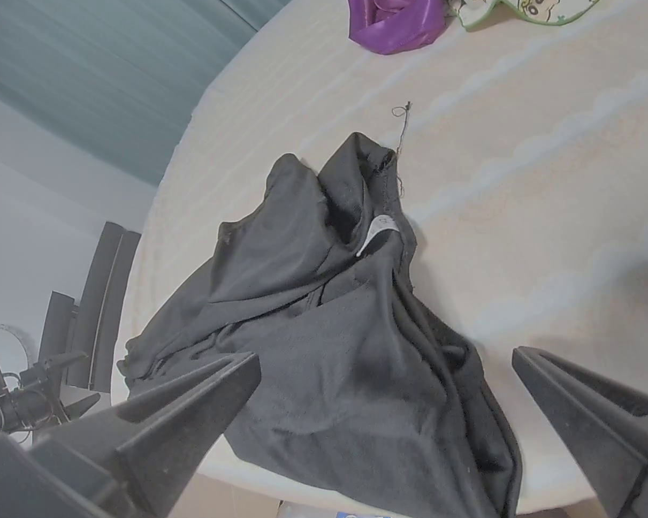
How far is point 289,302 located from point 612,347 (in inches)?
7.53

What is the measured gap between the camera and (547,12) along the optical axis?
0.115 m

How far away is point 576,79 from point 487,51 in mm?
80

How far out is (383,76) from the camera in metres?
0.232

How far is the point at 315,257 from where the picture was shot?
0.567ft

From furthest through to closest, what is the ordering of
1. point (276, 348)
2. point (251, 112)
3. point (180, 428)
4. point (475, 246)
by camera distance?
point (251, 112) > point (276, 348) > point (475, 246) > point (180, 428)

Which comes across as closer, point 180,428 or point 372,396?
point 180,428

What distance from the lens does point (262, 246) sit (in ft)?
0.826

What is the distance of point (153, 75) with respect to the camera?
1398 millimetres

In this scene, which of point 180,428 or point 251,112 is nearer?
point 180,428

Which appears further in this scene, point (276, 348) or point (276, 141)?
point (276, 141)

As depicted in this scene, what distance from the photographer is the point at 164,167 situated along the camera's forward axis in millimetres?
2084

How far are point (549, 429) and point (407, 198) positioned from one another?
149 mm

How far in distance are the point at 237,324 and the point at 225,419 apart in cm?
16.8

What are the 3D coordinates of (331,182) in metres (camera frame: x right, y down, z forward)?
(0.005, -0.055, 0.199)

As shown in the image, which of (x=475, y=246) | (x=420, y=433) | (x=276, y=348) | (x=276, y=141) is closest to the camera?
(x=420, y=433)

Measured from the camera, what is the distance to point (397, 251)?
0.146 metres

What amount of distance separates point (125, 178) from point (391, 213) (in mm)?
2616

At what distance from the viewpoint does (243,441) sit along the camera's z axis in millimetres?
194

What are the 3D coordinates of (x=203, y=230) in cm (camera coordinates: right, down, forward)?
(-18.9, -4.0, 42.5)

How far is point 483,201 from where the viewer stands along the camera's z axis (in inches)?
5.23

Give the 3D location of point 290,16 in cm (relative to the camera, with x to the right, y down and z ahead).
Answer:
(-13.9, -74.2, 68.1)

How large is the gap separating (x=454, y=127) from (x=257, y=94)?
47.2 cm
